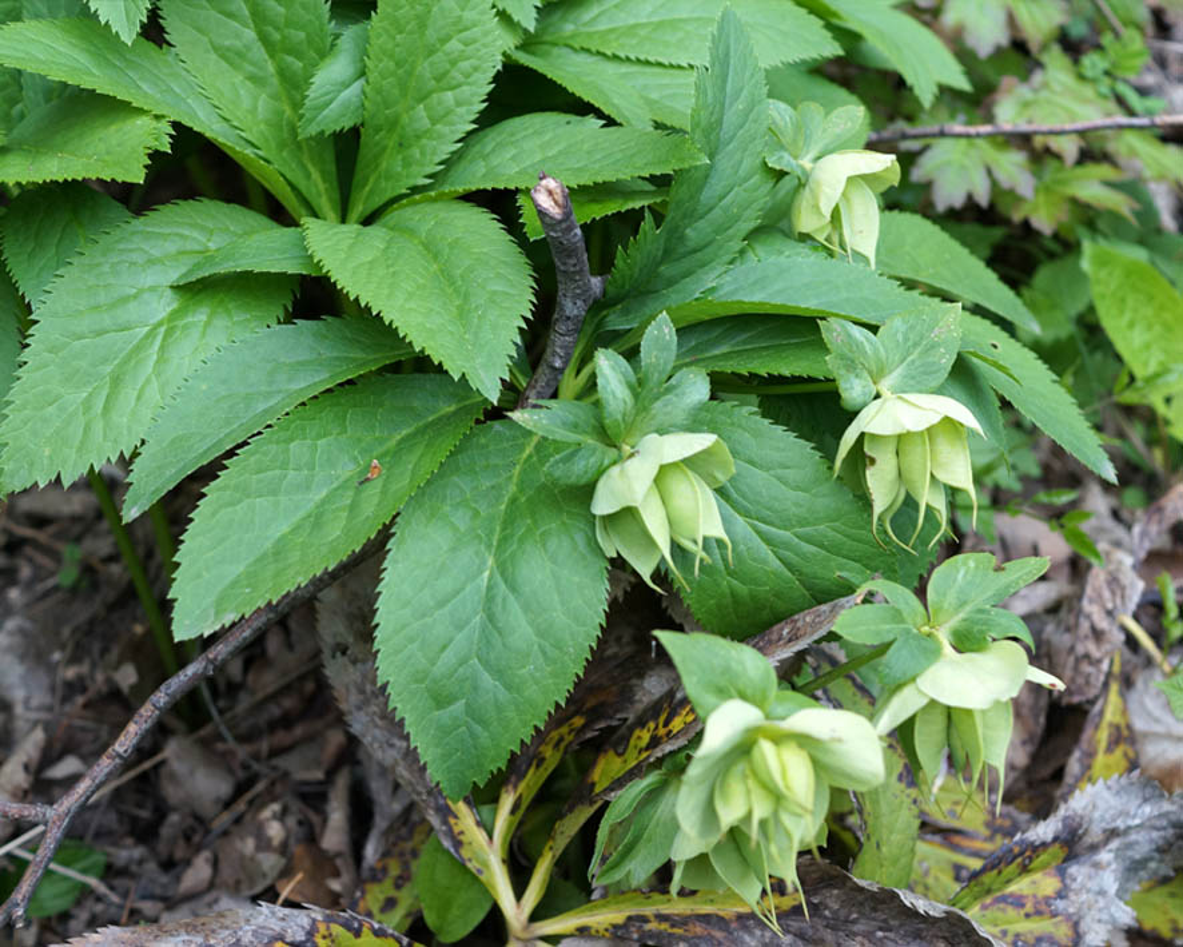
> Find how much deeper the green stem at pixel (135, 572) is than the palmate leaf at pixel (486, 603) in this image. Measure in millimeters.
120 mm
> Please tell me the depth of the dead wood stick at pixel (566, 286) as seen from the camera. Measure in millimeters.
406 mm
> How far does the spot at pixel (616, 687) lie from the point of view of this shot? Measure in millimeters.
456 mm
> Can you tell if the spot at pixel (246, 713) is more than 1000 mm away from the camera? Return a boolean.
false
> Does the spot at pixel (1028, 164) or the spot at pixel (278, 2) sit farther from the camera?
the spot at pixel (1028, 164)
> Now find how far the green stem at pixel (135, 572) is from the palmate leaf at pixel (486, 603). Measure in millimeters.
174 mm
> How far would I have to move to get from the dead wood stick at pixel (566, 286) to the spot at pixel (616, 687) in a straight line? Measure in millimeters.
126 mm
